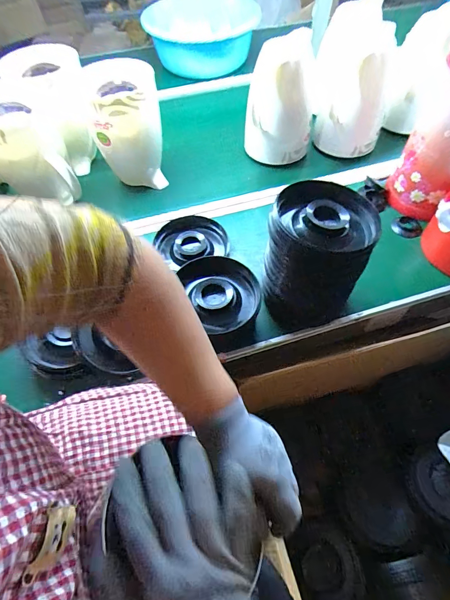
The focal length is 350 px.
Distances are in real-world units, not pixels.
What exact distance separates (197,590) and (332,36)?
1077 millimetres

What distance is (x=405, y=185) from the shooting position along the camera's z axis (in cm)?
75.0

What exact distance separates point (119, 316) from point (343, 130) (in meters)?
0.797

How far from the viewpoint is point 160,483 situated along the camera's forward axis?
26.2cm

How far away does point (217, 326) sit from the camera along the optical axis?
1.878 ft

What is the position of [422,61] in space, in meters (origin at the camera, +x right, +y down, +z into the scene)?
(0.506, -0.611, 0.886)

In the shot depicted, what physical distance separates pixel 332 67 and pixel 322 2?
35.0 centimetres

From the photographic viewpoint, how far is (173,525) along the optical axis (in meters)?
0.250

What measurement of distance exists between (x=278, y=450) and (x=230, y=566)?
11.8 cm

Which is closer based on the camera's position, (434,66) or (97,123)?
(97,123)

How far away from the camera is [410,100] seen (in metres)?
0.888

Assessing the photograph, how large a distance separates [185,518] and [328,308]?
0.459 meters

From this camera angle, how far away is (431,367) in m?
0.783

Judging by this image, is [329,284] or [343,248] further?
[329,284]

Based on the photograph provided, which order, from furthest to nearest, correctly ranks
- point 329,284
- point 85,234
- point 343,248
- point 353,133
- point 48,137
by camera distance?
1. point 353,133
2. point 48,137
3. point 329,284
4. point 343,248
5. point 85,234

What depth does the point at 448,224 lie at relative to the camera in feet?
1.991

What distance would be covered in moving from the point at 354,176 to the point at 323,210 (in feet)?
1.366

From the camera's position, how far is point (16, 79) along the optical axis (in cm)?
69.9

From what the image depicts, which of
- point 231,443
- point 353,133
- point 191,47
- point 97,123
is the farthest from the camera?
point 191,47

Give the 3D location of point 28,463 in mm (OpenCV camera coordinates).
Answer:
(-150, 125, 265)

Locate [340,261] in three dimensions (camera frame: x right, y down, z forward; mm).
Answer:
(181, -61, 545)

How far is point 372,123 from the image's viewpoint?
2.791ft

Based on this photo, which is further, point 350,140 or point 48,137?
point 350,140
